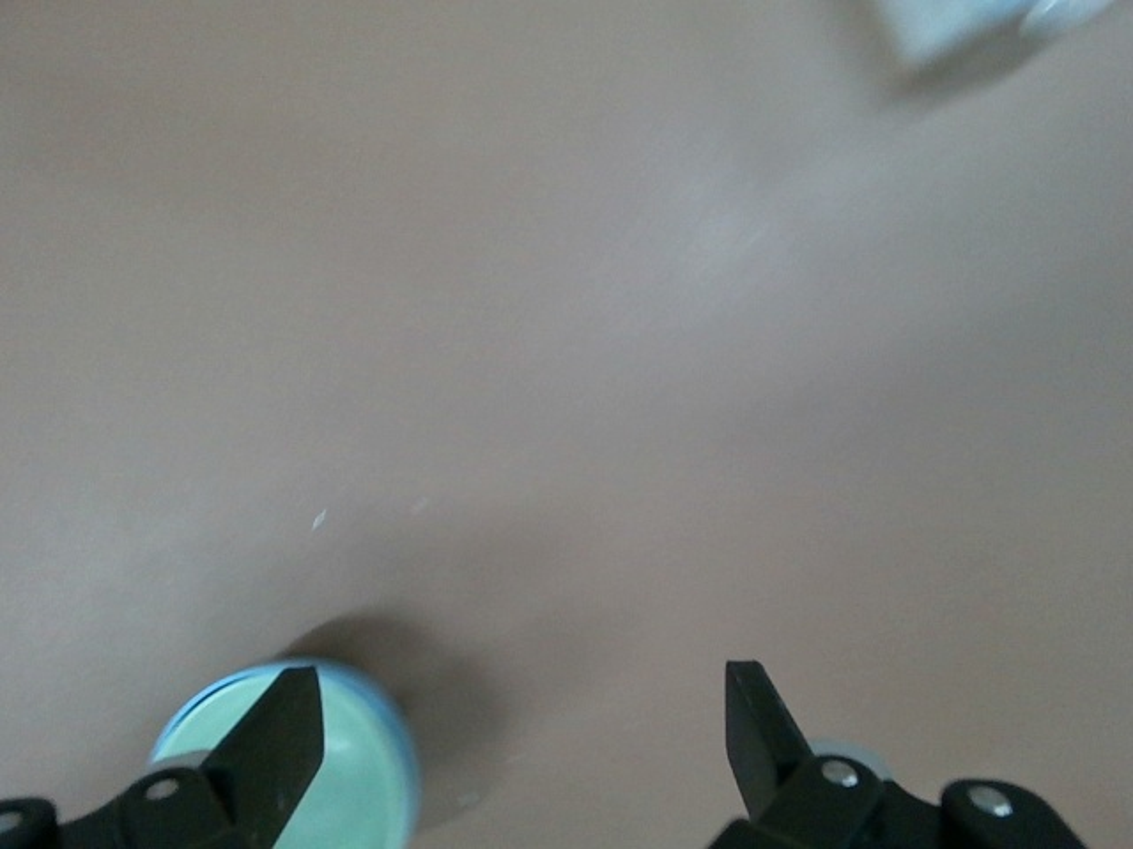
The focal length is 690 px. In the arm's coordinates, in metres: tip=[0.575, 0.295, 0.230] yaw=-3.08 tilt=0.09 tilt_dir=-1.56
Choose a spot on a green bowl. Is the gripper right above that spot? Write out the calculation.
Green bowl: pixel (346, 798)
Where the gripper would land: (546, 522)
Error right in the picture ~ -0.105 m
Error up in the picture ~ -0.135 m
Picture right, in the arm's axes = (cos(yaw), sin(yaw)) = (cos(-3.08), sin(-3.08)) = (-0.998, -0.062)
Picture up, in the arm's axes = (-sin(yaw), cos(yaw)) = (0.062, -0.998)
Move = error right * picture right + error up * picture up = -0.105 * (-0.998, -0.062) + (-0.135) * (0.062, -0.998) = (0.096, 0.141) m
Goal = tip + move = (0.575, 0.295) + (0.096, 0.141) = (0.671, 0.436) m
Distance to move = sqrt(0.096**2 + 0.141**2) = 0.171 m
Lined up (within 0.02 m)? 0.171 >= 0.02, so no
